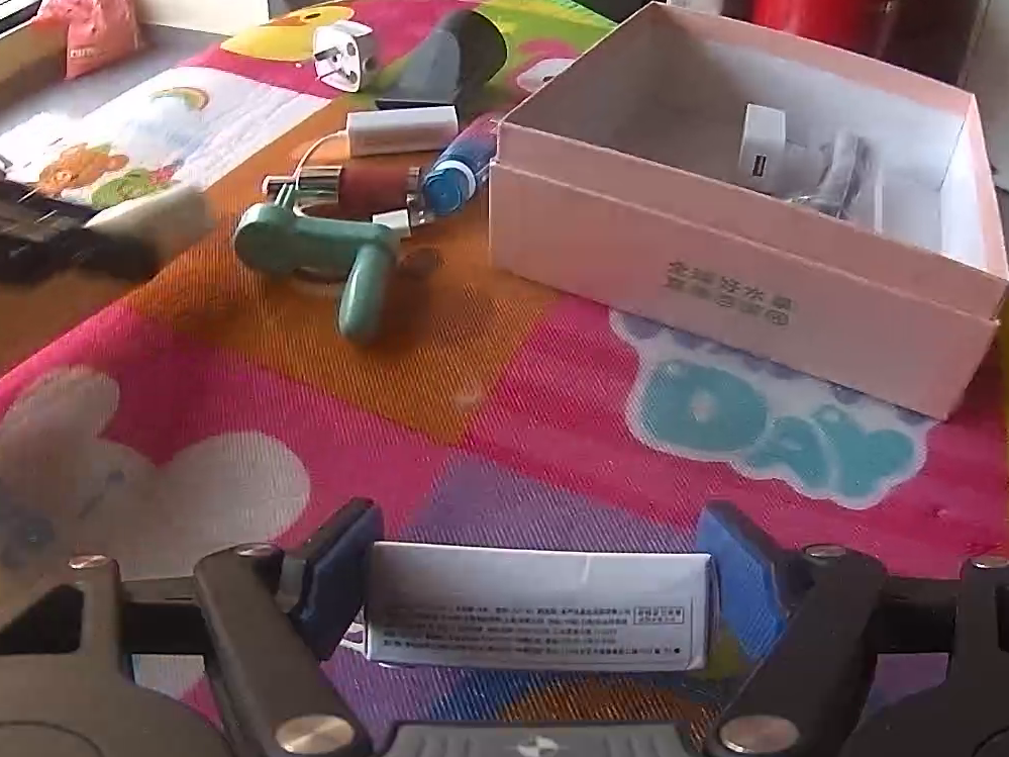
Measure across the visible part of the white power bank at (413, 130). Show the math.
Actual size ≈ 6.3 cm
Edges: (346, 135), (458, 127)
Size in the image = √((458 − 346)² + (135 − 127)²) = 112 px
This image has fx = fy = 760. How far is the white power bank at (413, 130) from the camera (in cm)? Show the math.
Depth = focal length × actual size ÷ size in the image = 760 × 6.3 ÷ 112 = 42.8 cm
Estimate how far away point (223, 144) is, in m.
0.416
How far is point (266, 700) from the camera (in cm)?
6.2
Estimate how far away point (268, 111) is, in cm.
44.6
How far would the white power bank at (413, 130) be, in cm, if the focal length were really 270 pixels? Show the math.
Depth = focal length × actual size ÷ size in the image = 270 × 6.3 ÷ 112 = 15.2 cm
